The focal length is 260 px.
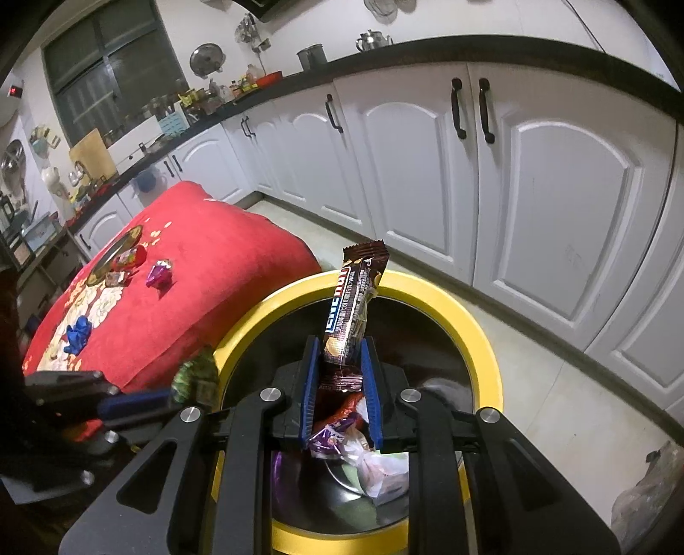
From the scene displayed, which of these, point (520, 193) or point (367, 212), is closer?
point (520, 193)

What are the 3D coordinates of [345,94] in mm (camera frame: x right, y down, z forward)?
(14, -491, 566)

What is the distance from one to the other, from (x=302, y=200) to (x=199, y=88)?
1.558 meters

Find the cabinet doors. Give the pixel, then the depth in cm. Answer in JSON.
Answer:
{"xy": [555, 179], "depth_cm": 31.4}

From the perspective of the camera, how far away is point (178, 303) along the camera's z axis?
0.780 ft

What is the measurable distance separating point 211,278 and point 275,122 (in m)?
0.943

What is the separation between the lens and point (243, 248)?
27.9 cm

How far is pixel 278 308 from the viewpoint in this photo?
0.280 m

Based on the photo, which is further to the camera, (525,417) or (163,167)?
(163,167)

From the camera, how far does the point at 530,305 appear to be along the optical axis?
532 millimetres

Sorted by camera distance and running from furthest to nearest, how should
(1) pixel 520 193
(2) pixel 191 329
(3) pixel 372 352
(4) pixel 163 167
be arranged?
1. (4) pixel 163 167
2. (1) pixel 520 193
3. (2) pixel 191 329
4. (3) pixel 372 352

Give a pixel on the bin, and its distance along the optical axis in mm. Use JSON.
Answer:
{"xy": [466, 320], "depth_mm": 196}

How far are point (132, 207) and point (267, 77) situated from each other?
3.739ft

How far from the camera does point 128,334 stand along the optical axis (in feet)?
0.753

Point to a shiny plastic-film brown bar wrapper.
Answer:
[354, 308]

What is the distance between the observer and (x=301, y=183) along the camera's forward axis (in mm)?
1138

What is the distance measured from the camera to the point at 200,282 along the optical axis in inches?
9.92

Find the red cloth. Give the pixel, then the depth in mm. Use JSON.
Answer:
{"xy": [205, 273], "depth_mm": 260}

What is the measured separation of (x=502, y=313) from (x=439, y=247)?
290mm

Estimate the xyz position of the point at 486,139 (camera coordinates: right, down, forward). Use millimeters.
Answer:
(269, -258, 375)

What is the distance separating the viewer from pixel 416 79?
39.8 centimetres
